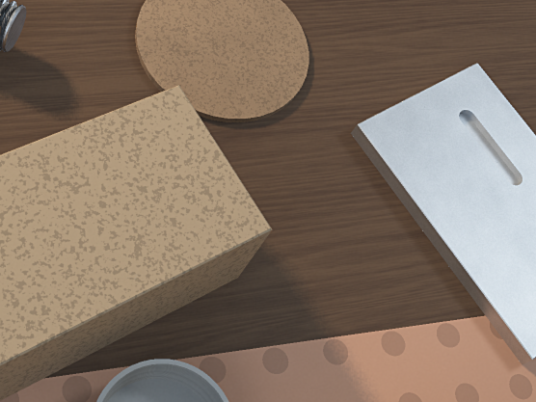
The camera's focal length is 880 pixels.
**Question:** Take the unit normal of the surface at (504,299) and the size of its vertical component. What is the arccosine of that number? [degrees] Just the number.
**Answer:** 0

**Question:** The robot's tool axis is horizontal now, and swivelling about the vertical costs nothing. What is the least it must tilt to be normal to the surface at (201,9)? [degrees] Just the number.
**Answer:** 90

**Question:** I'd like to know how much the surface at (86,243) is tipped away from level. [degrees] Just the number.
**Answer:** 0

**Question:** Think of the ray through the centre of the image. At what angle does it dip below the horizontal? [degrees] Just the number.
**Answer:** 59

